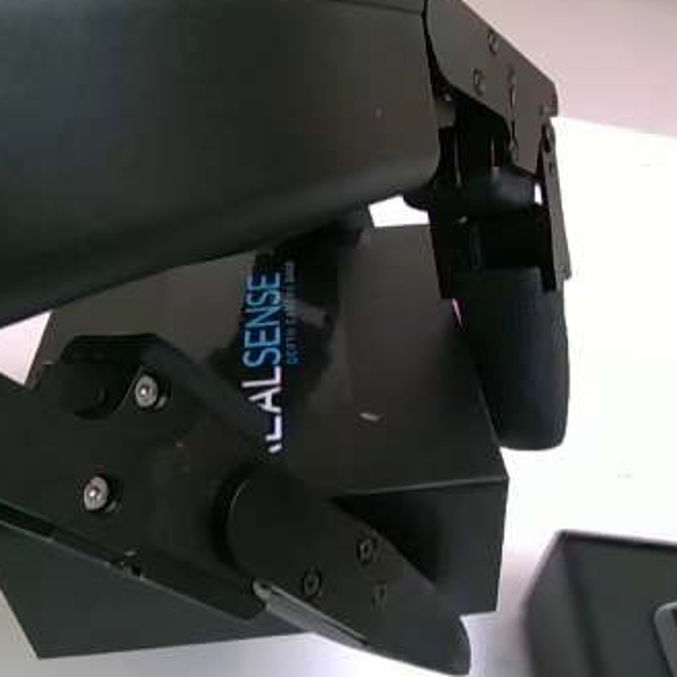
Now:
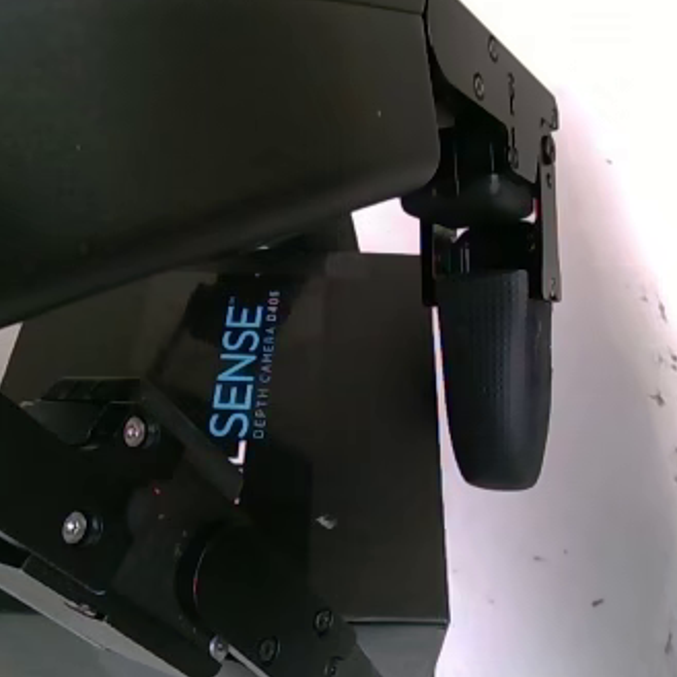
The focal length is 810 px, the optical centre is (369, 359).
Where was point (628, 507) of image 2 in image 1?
out of view
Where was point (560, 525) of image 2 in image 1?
out of view
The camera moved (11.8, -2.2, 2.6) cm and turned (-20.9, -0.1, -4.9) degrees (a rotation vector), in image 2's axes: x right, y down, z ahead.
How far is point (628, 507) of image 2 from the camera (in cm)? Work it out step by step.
Match in image 1: out of view, so can't triangulate
Estimated depth ≈ 26.1 cm
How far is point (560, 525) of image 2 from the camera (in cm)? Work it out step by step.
Match in image 1: out of view, so can't triangulate
Estimated depth ≈ 25.3 cm
